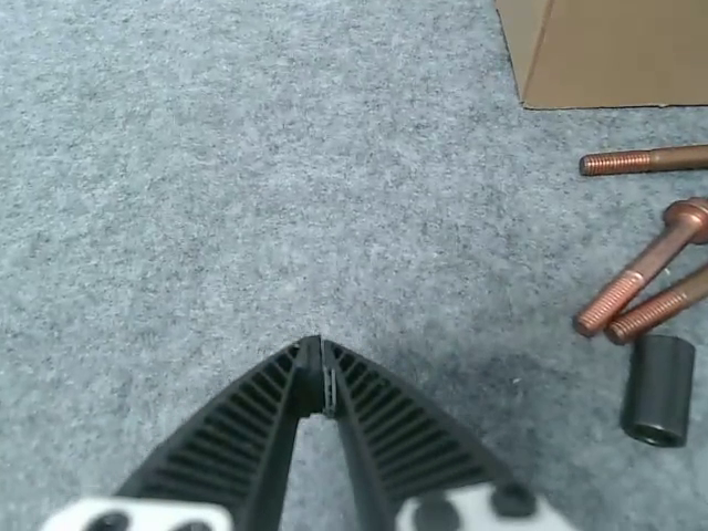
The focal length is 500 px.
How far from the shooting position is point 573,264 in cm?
20.3

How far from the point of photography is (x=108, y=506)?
73 millimetres

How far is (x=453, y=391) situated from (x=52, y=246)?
0.181 meters

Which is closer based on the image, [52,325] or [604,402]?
[604,402]

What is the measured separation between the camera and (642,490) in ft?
0.527

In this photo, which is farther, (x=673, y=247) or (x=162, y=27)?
(x=162, y=27)

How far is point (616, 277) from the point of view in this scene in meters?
0.194

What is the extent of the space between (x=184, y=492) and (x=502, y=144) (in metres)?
0.209

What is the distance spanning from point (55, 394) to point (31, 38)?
23.5cm

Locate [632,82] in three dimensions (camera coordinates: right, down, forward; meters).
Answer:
(0.130, -0.085, 0.232)

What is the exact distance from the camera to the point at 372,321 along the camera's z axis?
0.641ft

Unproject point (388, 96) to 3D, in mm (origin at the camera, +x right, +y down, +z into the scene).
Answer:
(19, -88, 259)

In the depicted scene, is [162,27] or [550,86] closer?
[550,86]

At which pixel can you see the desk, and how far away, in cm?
[166, 166], 24.1 cm

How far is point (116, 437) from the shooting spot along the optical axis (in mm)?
178

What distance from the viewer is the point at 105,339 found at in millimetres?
197

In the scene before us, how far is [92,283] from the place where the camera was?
0.210m

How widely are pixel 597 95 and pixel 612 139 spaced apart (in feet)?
0.076
